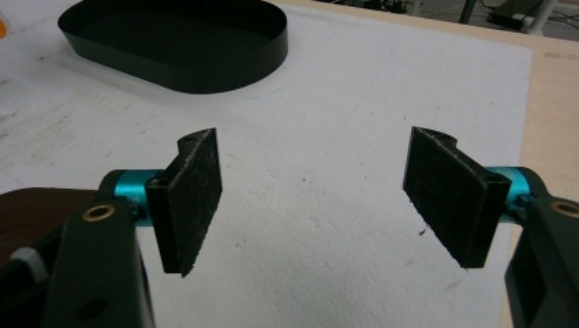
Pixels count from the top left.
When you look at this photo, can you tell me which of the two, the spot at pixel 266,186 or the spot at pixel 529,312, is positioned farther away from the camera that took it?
The spot at pixel 266,186.
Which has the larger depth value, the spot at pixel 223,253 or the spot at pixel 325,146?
The spot at pixel 325,146.
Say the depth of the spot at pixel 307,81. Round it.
28 cm.
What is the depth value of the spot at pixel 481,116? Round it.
23 cm.
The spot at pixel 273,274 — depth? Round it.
16 cm.
